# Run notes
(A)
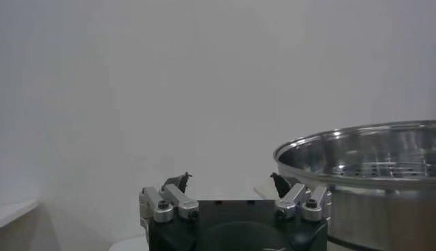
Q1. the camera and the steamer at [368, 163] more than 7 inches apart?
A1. yes

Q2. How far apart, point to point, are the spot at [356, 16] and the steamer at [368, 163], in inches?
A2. 17.4 inches

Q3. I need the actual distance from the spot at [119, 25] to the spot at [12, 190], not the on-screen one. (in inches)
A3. 20.8 inches

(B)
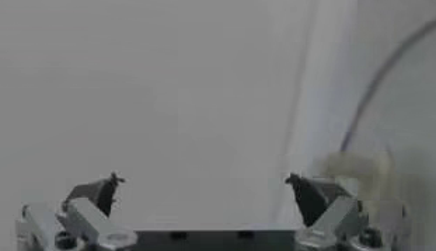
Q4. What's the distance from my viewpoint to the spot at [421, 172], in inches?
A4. 12.0 inches

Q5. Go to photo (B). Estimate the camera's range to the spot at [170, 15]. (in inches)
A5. 24.5 inches

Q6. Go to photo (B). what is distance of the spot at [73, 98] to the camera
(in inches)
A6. 23.8 inches

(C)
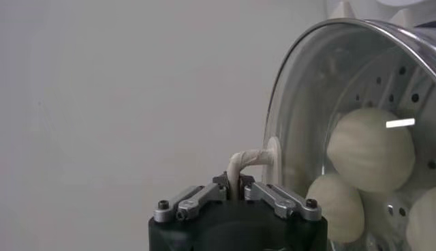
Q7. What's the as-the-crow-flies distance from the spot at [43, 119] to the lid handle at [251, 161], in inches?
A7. 19.8 inches

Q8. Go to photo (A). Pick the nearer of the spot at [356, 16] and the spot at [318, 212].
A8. the spot at [318, 212]

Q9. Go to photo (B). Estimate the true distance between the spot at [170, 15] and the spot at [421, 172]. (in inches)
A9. 16.3 inches

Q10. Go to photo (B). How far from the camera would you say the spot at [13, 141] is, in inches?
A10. 23.3 inches

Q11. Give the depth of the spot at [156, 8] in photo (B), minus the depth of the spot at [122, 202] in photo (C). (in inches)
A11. 4.6 inches

